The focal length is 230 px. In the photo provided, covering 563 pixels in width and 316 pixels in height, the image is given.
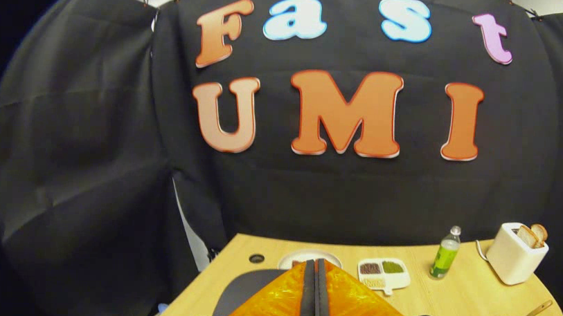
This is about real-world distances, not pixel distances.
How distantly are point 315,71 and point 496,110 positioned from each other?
681 millimetres

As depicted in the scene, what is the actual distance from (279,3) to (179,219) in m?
1.282

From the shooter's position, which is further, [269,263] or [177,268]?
[177,268]

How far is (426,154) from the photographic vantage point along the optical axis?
2.041 ft

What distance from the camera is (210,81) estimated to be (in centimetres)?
86.8

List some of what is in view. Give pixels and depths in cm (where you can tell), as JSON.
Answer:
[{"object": "dark rice cooker", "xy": [239, 289]}, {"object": "toaster", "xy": [516, 253]}, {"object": "green bottle", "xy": [444, 254], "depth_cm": 44.2}, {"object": "tabletop", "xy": [464, 303], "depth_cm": 32.0}, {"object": "compartment dish", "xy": [382, 270], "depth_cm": 56.9}]

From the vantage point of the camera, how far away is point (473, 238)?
0.576m

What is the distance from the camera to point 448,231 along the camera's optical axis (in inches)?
24.68

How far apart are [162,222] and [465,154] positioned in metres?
1.367

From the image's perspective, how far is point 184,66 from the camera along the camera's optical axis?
90.6 centimetres

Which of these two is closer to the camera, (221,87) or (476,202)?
(476,202)

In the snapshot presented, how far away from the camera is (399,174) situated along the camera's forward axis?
26.42 inches

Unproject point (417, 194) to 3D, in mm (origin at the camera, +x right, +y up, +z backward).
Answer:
(473, -144, -656)

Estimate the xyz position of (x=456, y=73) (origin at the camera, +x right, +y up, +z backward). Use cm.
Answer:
(57.4, 34.2, -52.4)

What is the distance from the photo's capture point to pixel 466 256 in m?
0.528

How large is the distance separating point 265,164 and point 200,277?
1.763 feet

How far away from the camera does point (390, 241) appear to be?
0.726m

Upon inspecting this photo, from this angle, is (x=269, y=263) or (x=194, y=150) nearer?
(x=269, y=263)
